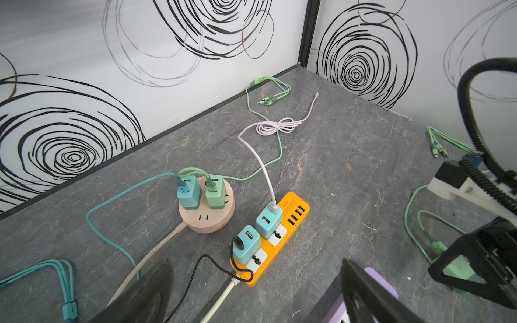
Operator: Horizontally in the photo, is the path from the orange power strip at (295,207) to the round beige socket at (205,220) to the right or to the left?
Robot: left
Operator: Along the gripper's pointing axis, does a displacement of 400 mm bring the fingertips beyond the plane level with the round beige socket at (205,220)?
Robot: yes
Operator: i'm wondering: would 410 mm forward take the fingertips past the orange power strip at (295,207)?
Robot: yes
